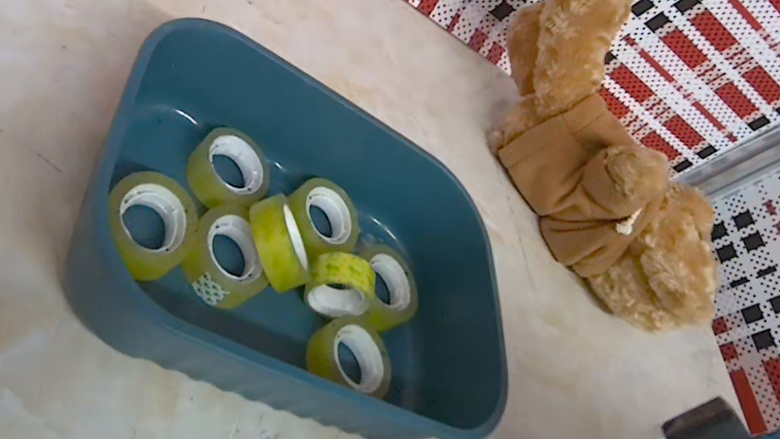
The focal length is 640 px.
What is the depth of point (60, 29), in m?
0.359
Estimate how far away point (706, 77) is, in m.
0.773
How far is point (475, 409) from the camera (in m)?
0.352
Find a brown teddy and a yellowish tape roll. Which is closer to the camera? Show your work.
Brown teddy: at (622, 220), depth ≈ 52.5 cm
Yellowish tape roll: at (144, 189), depth ≈ 32.3 cm
Depths: 32.3 < 52.5
Answer: yellowish tape roll
